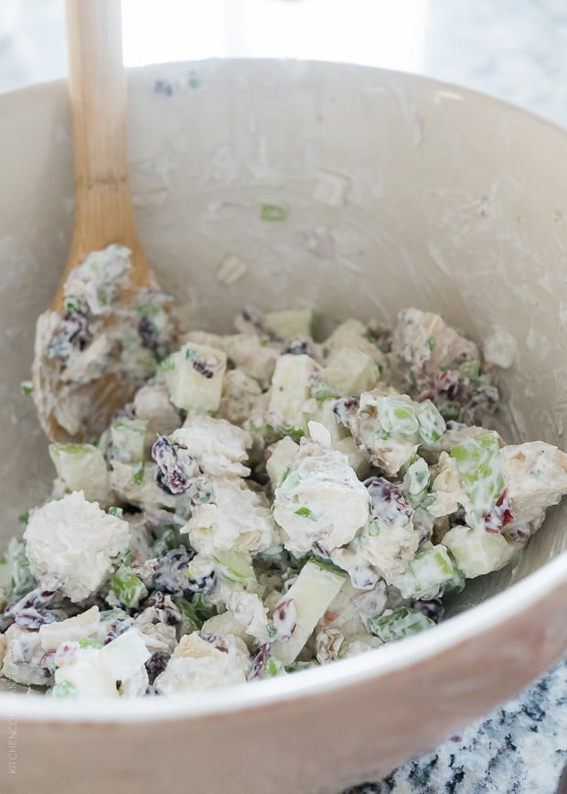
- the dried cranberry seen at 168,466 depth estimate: 32 centimetres.
